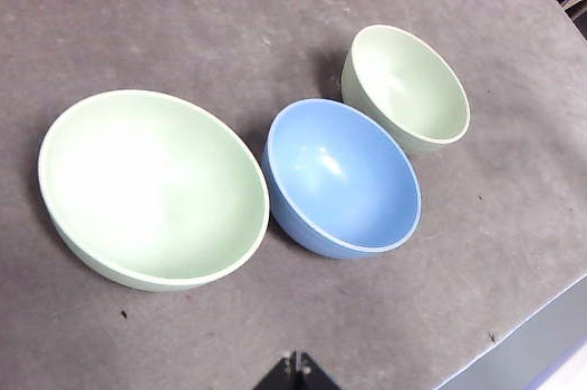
Question: Does the blue bowl located at x=344, y=188 appear on the left or right relative to the tool tip? Return JSON.
Answer: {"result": "right"}

Question: What forward advance puts the fingertips level with the blue bowl located at x=344, y=188, in centimeters? Return JSON.
Answer: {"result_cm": 32.2}

